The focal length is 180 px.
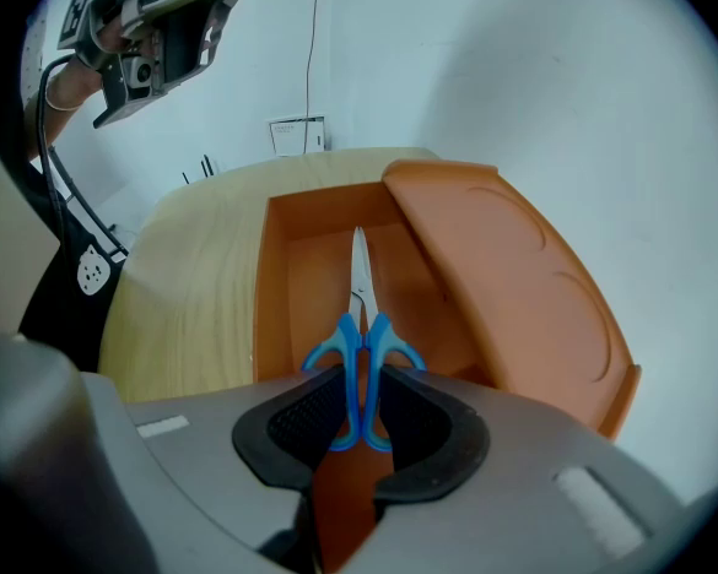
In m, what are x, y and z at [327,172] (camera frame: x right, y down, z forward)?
(-0.052, -0.183, 0.263)

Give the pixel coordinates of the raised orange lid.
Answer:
(522, 287)

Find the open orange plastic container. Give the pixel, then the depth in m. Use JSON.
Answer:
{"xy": [284, 287], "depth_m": 0.149}

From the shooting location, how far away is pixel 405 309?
156mm

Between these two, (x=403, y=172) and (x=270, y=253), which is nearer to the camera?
(x=270, y=253)

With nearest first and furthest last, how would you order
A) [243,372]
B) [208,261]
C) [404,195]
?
[243,372]
[404,195]
[208,261]

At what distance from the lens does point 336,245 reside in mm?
186

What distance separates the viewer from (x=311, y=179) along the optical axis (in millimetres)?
250

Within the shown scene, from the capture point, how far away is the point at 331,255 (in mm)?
180

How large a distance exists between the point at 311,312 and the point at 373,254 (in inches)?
3.25

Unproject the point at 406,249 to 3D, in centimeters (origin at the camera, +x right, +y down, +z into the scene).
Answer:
(5.0, -3.9, 18.7)

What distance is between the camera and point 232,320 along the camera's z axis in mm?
139

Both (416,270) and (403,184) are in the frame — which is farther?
(416,270)

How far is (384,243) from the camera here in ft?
0.622

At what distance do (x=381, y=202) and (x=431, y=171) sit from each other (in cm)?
5.9

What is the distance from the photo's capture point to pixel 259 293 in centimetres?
9.8

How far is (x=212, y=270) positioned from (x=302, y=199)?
118 mm

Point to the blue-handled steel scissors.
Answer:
[360,355]

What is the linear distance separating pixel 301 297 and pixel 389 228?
12.1 centimetres

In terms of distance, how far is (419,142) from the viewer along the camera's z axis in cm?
37.7
